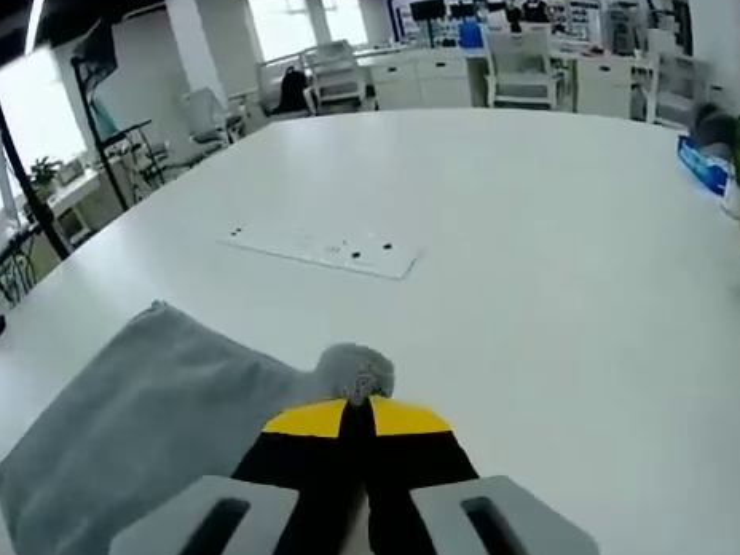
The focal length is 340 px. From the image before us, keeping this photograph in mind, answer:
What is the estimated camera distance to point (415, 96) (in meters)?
2.32

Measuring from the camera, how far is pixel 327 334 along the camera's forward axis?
27.1cm

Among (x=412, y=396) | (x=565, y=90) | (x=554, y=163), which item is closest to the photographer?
(x=412, y=396)

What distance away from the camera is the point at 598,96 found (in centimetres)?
161.3

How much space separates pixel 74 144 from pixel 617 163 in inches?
200.15

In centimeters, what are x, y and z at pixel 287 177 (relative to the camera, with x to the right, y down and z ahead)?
(-14.5, -17.6, 56.6)

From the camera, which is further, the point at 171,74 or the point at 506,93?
the point at 171,74

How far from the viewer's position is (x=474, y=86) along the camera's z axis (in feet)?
6.94

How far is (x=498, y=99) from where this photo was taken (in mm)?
2003

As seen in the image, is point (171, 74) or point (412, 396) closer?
point (412, 396)

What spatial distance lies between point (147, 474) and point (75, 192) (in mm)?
2211

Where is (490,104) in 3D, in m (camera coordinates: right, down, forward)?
(0.890, -1.219, 2.083)

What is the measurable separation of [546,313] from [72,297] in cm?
65.6

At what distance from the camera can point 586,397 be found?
6.99 inches

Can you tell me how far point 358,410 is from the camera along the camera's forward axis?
11.8 cm

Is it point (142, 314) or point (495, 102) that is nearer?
point (142, 314)

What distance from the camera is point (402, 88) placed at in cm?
232.0

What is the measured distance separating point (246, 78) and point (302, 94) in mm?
2074

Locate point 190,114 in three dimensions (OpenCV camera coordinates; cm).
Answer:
(-185.5, -167.4, 283.2)

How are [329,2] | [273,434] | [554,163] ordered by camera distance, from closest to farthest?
[273,434] < [554,163] < [329,2]

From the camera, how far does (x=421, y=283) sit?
296 millimetres

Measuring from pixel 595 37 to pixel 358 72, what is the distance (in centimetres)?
230.7

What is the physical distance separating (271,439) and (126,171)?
98.52 inches
